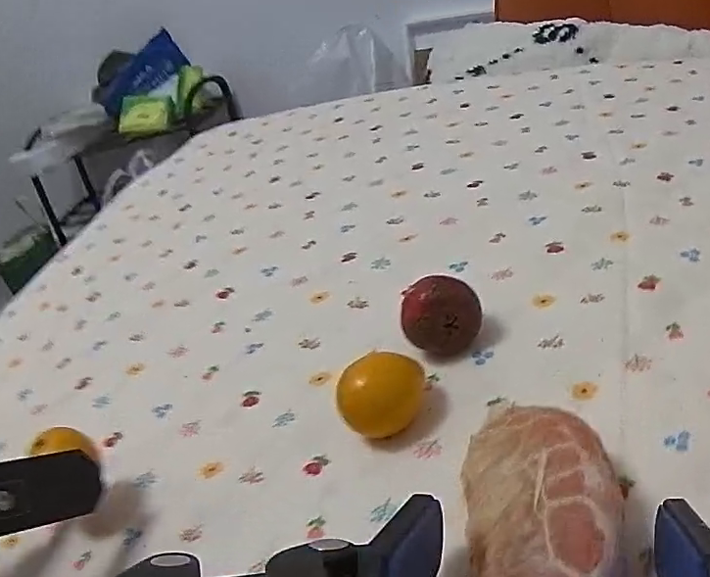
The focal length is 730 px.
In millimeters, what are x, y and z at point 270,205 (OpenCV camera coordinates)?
(-47, -45, 396)

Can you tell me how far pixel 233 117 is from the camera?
1.961 metres

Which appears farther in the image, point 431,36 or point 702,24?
point 431,36

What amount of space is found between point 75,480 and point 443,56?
0.712 m

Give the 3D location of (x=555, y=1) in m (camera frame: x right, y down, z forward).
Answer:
(0.211, -0.328, 0.760)

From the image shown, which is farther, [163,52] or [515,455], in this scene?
[163,52]

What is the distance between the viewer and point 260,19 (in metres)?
1.818

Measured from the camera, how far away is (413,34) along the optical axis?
170.1 cm

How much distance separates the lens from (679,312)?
22.4cm

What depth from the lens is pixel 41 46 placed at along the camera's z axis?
6.708 ft

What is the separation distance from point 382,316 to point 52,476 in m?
0.135

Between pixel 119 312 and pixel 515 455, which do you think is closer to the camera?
pixel 515 455

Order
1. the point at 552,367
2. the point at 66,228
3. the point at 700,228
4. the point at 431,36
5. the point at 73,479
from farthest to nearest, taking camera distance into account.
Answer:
the point at 66,228 > the point at 431,36 > the point at 700,228 > the point at 552,367 > the point at 73,479

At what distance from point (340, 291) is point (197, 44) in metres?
1.799

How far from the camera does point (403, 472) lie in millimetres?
202

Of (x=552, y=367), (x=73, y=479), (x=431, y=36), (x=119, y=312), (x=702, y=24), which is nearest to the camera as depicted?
(x=73, y=479)

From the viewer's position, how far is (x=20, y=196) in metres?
2.070

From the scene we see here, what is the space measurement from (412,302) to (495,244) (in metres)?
0.073

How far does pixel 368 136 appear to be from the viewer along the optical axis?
1.454ft

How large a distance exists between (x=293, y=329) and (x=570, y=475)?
0.541ft

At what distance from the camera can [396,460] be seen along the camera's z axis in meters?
0.207

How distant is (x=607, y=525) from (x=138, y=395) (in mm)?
204

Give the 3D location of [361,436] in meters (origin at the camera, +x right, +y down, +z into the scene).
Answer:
(0.001, 0.044, 0.220)
